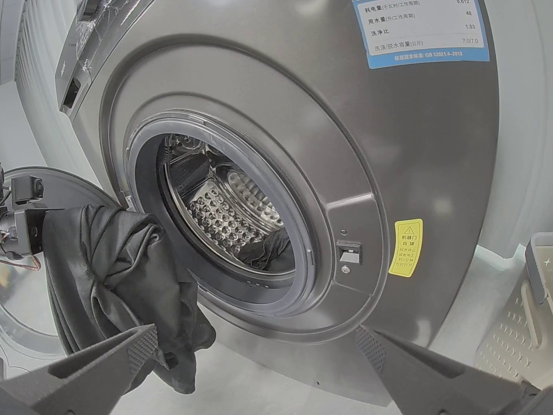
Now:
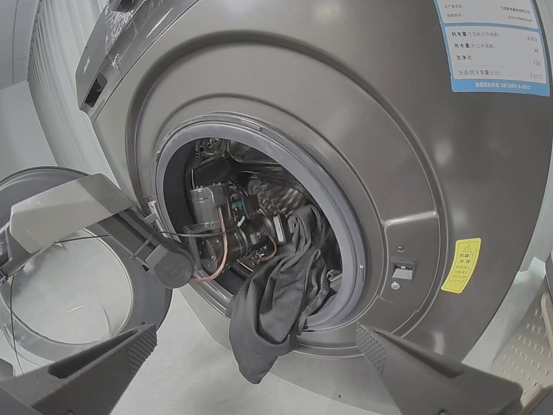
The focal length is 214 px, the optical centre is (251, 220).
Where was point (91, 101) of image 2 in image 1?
[69, 103]
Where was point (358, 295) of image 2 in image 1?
[312, 279]
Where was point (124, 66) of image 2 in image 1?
[93, 70]
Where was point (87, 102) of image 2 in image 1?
[66, 104]
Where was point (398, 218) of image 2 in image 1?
[337, 201]
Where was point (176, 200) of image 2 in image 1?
[152, 194]
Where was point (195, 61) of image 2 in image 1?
[149, 63]
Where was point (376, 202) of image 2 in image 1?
[315, 187]
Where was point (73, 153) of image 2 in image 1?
[61, 152]
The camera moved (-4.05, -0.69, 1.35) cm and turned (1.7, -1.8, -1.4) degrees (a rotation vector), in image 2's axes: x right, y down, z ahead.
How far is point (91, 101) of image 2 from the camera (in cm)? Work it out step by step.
Same point in image 1: (69, 103)
Lens distortion: too large to triangulate
Depth by eye ≈ 30.0 cm
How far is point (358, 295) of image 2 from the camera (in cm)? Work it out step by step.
Same point in image 1: (312, 279)
Lens distortion: too large to triangulate
Depth by eye ≈ 19.8 cm
